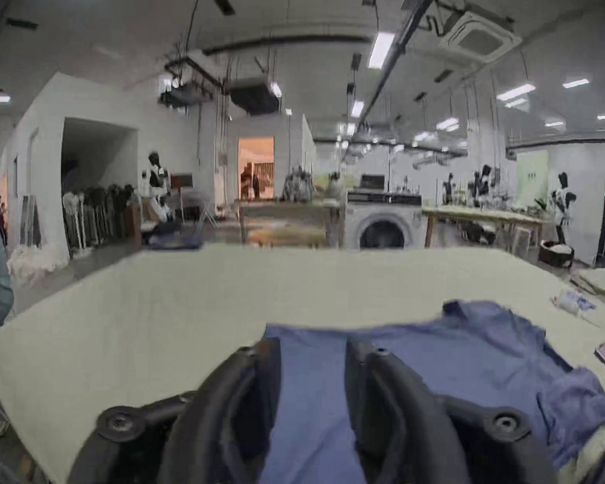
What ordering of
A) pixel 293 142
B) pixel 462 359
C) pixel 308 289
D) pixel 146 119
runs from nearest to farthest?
pixel 462 359
pixel 308 289
pixel 146 119
pixel 293 142

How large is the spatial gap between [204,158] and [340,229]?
5459 mm

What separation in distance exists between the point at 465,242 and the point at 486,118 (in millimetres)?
4323

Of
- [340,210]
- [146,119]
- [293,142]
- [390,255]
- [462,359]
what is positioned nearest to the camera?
[462,359]

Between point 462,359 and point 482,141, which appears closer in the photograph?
point 462,359

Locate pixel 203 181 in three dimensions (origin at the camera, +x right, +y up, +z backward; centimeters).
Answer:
(-279.0, 170.6, -573.1)

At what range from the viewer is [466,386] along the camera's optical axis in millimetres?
261

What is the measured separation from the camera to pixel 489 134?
4517 mm

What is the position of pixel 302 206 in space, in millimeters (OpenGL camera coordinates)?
(1, 271, -1661)

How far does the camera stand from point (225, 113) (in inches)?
225.69

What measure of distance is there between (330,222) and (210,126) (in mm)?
5498

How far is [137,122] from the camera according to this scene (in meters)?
3.523

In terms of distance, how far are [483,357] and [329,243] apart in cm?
157.8

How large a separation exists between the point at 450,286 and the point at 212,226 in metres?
5.117

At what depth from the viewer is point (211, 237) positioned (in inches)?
154.93

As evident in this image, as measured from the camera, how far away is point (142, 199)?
4.047 m

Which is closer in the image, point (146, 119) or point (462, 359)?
point (462, 359)

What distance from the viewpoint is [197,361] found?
0.342 m

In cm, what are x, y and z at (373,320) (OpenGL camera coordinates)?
(16.9, -18.9, -49.2)

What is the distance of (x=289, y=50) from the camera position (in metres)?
5.038

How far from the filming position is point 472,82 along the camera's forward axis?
425.0cm

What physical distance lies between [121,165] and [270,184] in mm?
4223
